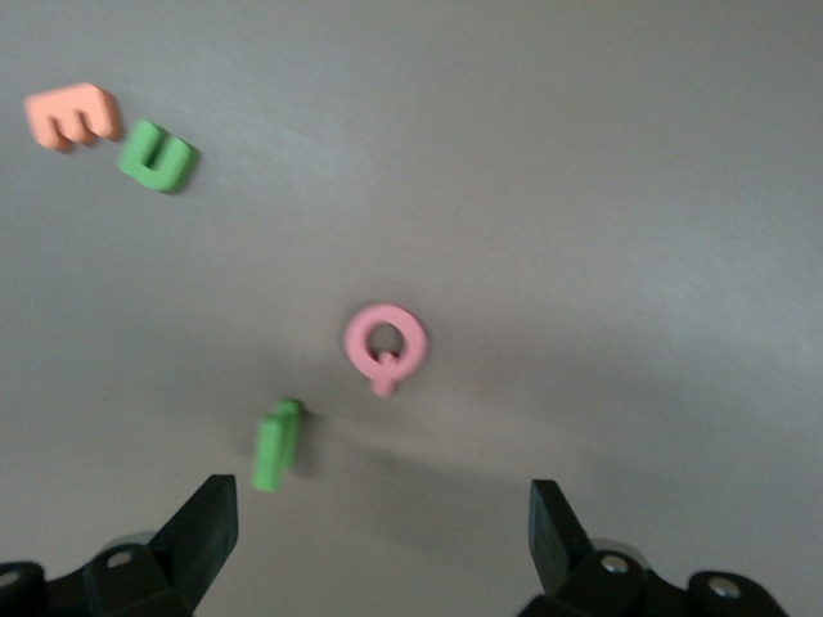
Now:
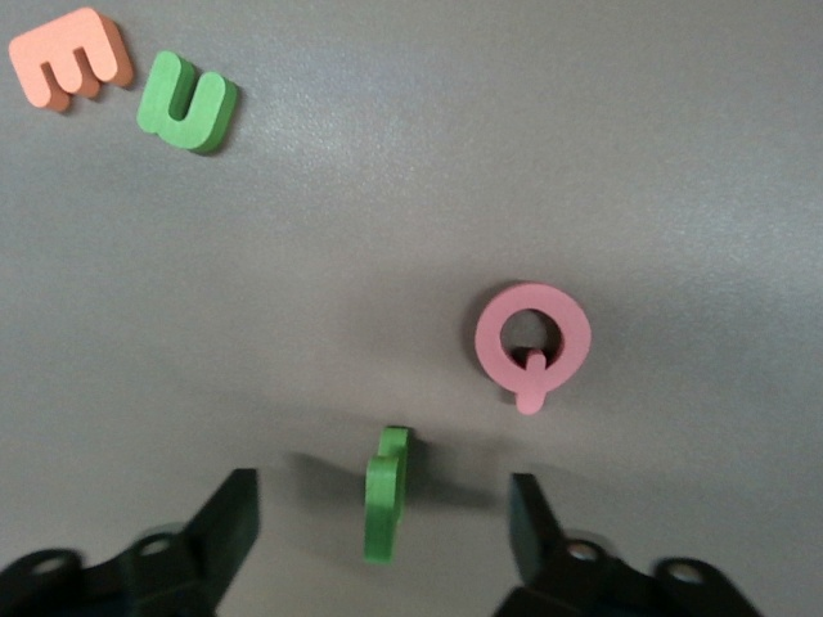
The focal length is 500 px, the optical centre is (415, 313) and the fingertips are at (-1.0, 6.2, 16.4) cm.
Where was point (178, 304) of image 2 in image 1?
[136, 298]
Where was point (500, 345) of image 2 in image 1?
[363, 345]
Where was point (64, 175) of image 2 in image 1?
[58, 196]
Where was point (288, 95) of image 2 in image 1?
[230, 158]
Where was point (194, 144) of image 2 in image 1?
[160, 186]
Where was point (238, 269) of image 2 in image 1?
[184, 277]
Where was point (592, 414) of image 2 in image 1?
[427, 399]
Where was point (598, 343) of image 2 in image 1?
[433, 349]
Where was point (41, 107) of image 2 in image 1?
[46, 146]
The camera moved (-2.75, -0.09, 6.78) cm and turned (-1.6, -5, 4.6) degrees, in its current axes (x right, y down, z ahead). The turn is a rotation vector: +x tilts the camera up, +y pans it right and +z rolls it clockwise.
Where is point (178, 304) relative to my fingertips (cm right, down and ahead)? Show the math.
Match in image 1: (136, 298)
Lens distortion: small, but the parallax is too slight for a reliable depth
Depth by eye ≈ 16.2 cm
Right of the camera = (x - centre x) × depth / focal length = (178 - 415) × 16.2 / 500 = -7.7 cm
Down from the camera = (y - centre y) × depth / focal length = (304 - 313) × 16.2 / 500 = -0.3 cm
From the fingertips = (right, down, depth) - fingertips = (-7.7, -0.3, 16.2) - (-1.0, 6.2, 16.4) = (-6.7, -6.5, -0.2) cm
Between the fingers? no
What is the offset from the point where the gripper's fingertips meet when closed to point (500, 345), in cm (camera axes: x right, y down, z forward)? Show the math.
Match in image 1: (363, 345)
Lens distortion: small
With the camera's turn undone = (363, 345) rotated by (1.6, 5, -4.6) degrees = (409, 333)
Parallax in x = 409 - 500 = -91 px
Pixels from centre = 409 - 415 = -6 px
Depth = (focal length × move right - pixels from centre × move ahead) / parallax = (500 × (-2.75) - (-6) × 6.78) / (-91) = (-1375 - (-40.68)) / (-91) = -1334.32 / (-91) = 14.7 cm
Right of the camera = (x - centre x) × depth / focal length = (500 - 415) × 14.7 / 500 = 2.5 cm
Down from the camera = (y - centre y) × depth / focal length = (345 - 313) × 14.7 / 500 = 0.9 cm
From the fingertips = (right, down, depth) - fingertips = (2.5, 0.9, 14.7) - (-1.0, 6.2, 16.4) = (3.5, -5.3, -1.7) cm
Between the fingers? no
